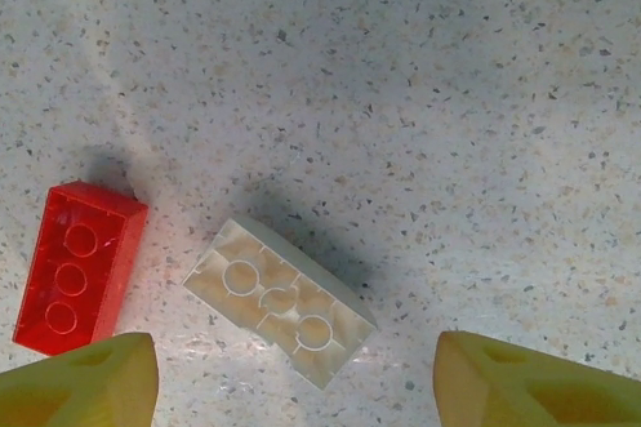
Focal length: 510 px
[request] Suppose someone rolled the red oblong brick seen at [79, 265] directly at the long cream-white plastic brick seen at [280, 302]. Would it head toward the left or right of the photo?
[reply] right
[request] Shove the long cream-white plastic brick seen at [280, 302] toward the red oblong brick seen at [79, 265]: does it go right or left in this picture?
[reply] left
